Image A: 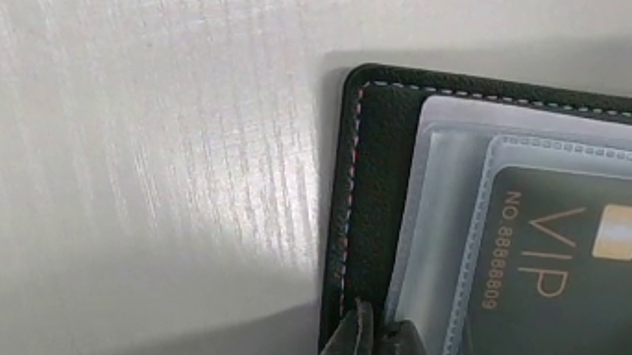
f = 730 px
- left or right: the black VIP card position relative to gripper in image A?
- Right
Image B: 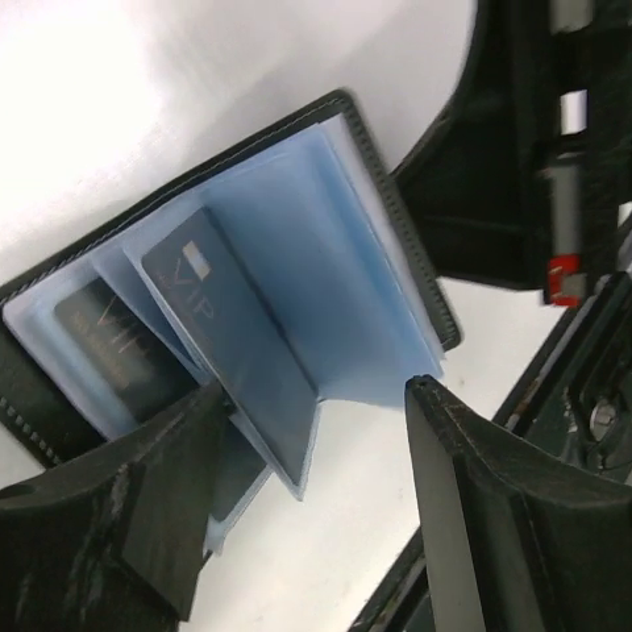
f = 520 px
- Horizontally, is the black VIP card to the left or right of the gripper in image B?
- Left
